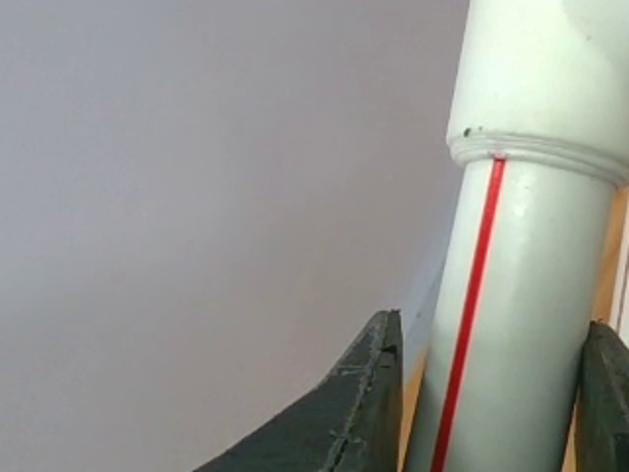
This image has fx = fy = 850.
Prompt: The white pipe at (x=519, y=231) is how far from the camera? [centimeters] Answer in a sentence.
Response: The depth is 12.0 cm.

Prompt: The point at (x=128, y=130) is how far from the camera? [centimeters] Answer in a sentence.
Response: The depth is 51.6 cm.

Prompt: The point at (x=580, y=360) is how far from the camera? [centimeters] Answer in a sentence.
Response: The depth is 12.1 cm.

Prompt: The point at (x=236, y=392) is how far from the camera? [centimeters] Answer in a sentence.
Response: The depth is 63.5 cm.

Prompt: The point at (x=303, y=309) is how far from the camera? [centimeters] Answer in a sentence.
Response: The depth is 63.5 cm.

